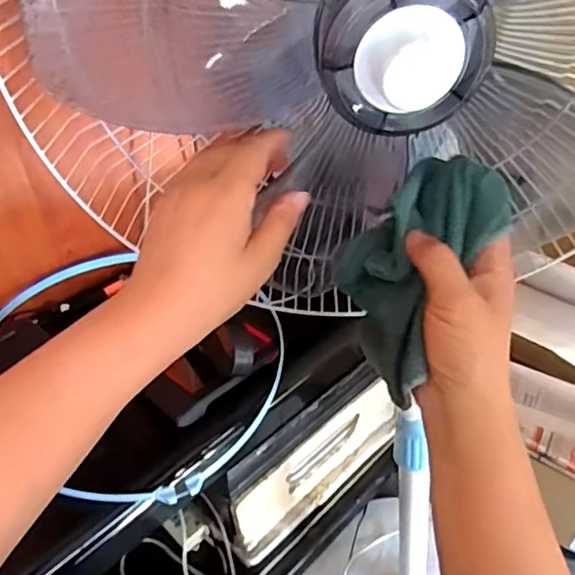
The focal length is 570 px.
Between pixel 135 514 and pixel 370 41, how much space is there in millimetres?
609

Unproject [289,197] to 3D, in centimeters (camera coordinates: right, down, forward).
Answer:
(0.1, -5.3, 34.2)

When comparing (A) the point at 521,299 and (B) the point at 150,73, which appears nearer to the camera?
(B) the point at 150,73

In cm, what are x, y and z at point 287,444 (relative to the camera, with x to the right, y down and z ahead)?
(0.1, 24.3, 88.1)

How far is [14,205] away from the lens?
848mm

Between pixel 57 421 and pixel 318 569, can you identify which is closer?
pixel 57 421

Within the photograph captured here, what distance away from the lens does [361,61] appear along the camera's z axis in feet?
0.935

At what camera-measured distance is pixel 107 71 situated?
0.346 metres

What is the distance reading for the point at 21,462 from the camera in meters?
0.273

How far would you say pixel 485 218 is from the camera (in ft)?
1.112

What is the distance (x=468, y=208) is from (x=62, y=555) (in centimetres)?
57.6

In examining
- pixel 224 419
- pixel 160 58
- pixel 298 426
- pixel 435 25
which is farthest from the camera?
pixel 298 426

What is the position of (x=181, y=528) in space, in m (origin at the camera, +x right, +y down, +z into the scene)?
(-0.177, 0.402, 0.950)

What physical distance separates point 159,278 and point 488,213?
0.194 meters

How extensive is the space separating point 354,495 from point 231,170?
2.785ft

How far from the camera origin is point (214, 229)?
0.993ft

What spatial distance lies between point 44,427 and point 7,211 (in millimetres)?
666

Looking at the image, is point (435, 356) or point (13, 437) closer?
point (13, 437)

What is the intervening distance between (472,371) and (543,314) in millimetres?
774

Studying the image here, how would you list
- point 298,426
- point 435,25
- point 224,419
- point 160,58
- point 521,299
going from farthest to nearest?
1. point 521,299
2. point 298,426
3. point 224,419
4. point 160,58
5. point 435,25

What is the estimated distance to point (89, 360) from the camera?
0.287m

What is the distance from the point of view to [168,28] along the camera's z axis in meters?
0.344

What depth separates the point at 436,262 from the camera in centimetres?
31.9
